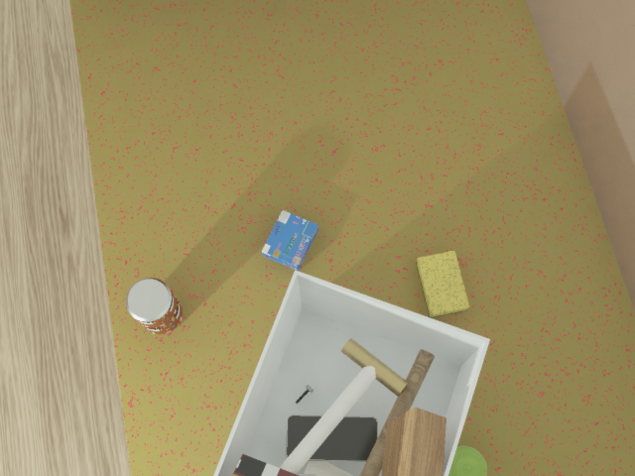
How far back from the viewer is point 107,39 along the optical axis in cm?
155.4

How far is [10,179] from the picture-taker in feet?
7.294

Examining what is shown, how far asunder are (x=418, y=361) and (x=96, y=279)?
46.77 inches

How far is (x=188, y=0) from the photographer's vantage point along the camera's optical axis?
158.0 cm

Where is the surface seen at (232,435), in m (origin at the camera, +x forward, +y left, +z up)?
(1.094, 0.118, -0.275)

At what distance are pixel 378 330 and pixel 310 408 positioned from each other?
0.567 feet

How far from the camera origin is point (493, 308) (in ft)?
4.496

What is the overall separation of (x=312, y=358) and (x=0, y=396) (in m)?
1.079

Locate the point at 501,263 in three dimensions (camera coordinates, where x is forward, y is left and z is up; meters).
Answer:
(1.396, -0.326, -0.045)

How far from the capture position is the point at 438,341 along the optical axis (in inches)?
48.64

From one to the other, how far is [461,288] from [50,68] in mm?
1544

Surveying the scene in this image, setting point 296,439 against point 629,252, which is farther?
point 629,252

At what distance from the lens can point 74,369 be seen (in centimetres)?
205.0

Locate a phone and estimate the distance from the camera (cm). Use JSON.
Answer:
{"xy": [341, 441], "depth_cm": 123.8}

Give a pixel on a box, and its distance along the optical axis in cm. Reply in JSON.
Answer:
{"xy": [290, 240], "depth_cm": 138.7}

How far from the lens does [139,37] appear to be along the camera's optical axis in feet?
5.100

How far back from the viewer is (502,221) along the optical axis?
55.95 inches

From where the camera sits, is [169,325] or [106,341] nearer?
[169,325]
